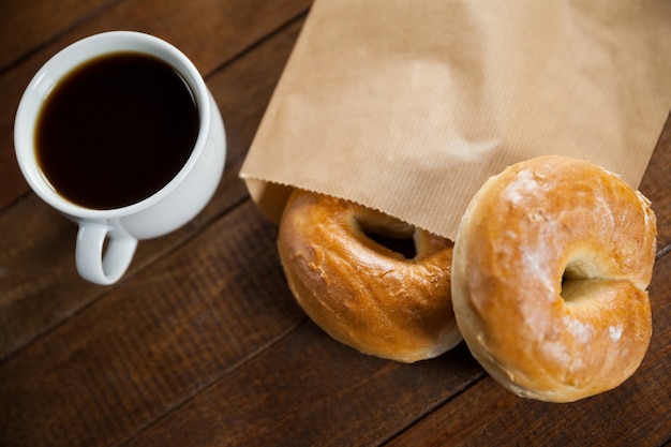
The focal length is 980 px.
**Question:** From this photo, how wide is the black coffee? Give it in m. Digits only.
**Answer:** 0.073

**Question:** How wide is the golden brown bagel at (555,279) where the fingers would close on it? Give it in m. Digits only.
**Answer:** 0.098

**Question:** So how far away from us is the bagel hole at (392,238) in this picture? Give it in m. Digits only.
**Answer:** 0.469

**Question:** Grasp planning: width of the mug rim? Give it in m. Digits only.
**Answer:** 0.085

**Question:** Measure longest side of the bagel hole at (392,238). Give it in m. Digits only.
**Answer:** 0.029

**Question:** I need the width of the mug handle. Give it in m. Digits only.
**Answer:** 0.026

